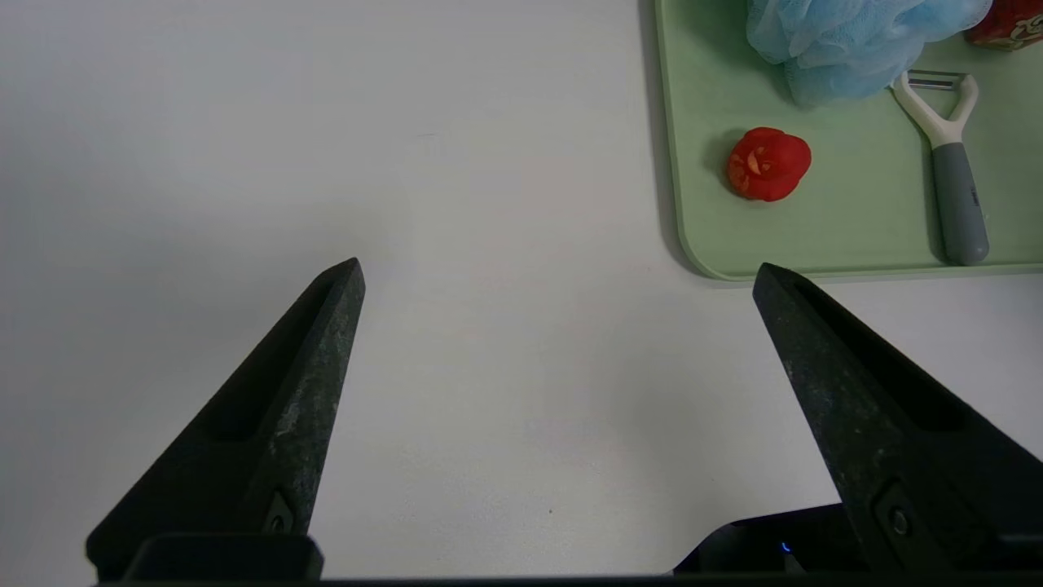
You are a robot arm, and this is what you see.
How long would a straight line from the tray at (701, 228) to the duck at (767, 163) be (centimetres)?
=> 5.4 cm
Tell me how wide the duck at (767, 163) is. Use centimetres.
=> 4.5 cm
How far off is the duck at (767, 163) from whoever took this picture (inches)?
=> 12.4 in
